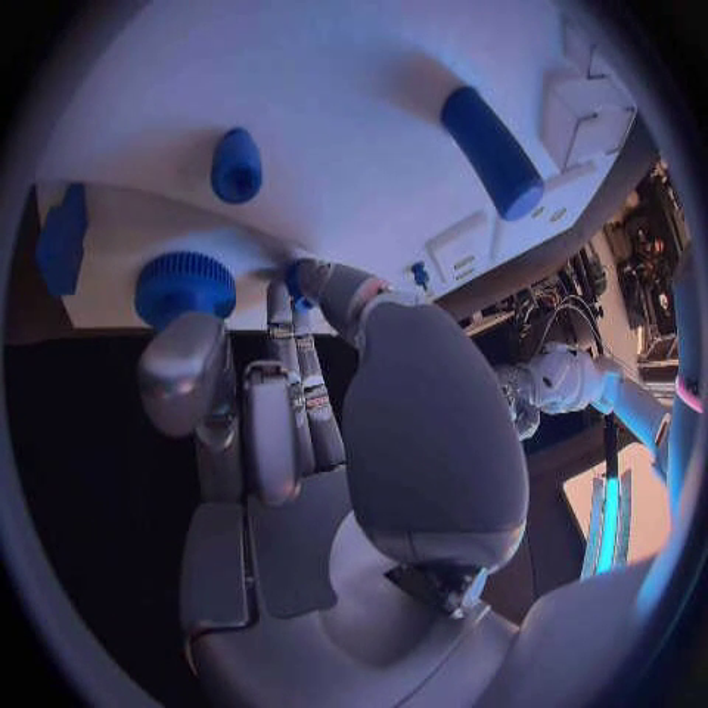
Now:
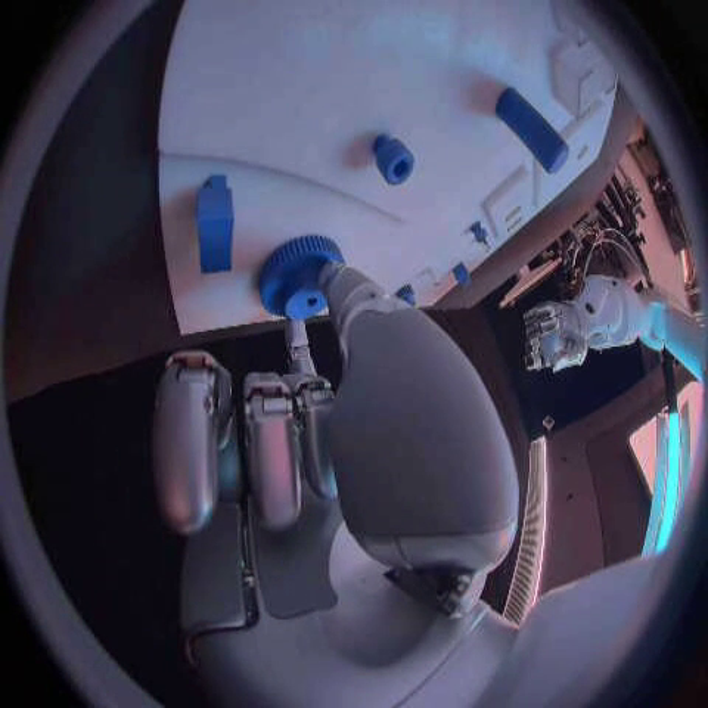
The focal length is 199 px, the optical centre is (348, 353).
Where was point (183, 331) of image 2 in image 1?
[76, 324]
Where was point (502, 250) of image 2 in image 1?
[450, 296]
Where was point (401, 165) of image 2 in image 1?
[244, 176]
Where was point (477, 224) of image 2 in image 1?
[418, 266]
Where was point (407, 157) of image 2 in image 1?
[246, 163]
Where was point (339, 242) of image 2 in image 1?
[226, 263]
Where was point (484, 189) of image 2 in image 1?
[429, 227]
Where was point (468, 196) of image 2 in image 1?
[405, 231]
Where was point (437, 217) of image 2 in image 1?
[361, 249]
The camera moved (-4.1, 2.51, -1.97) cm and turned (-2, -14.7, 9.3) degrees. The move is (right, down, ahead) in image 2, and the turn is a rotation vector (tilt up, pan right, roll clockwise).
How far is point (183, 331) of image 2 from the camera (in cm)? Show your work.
Match in image 1: (76, 324)
Lens distortion: too large to triangulate
Depth ≈ 11.4 cm
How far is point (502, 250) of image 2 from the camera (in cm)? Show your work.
Match in image 1: (450, 296)
Lens distortion: too large to triangulate
Depth ≈ 27.0 cm
